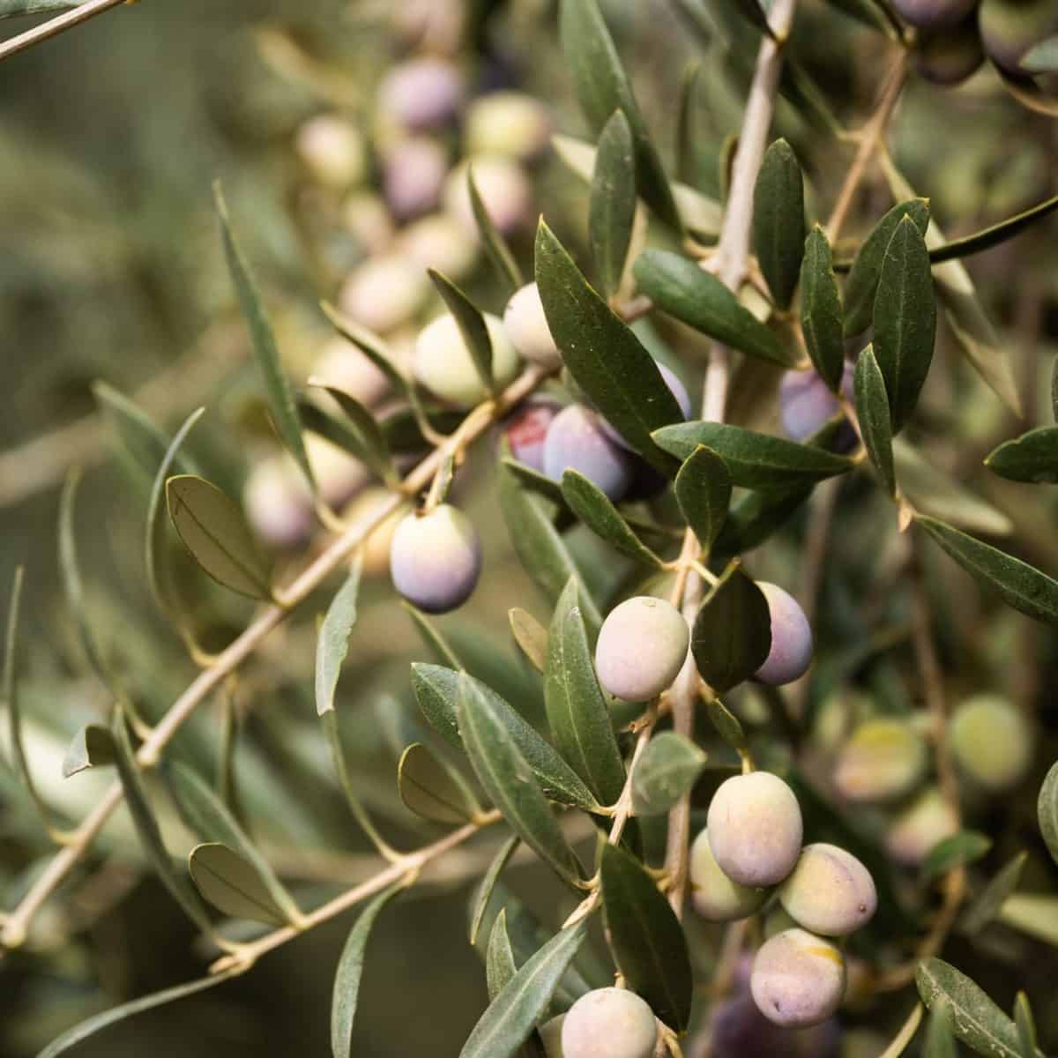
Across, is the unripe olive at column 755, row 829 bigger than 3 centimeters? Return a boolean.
false

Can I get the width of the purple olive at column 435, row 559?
1.7 centimeters

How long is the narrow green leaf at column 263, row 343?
6.3 centimeters

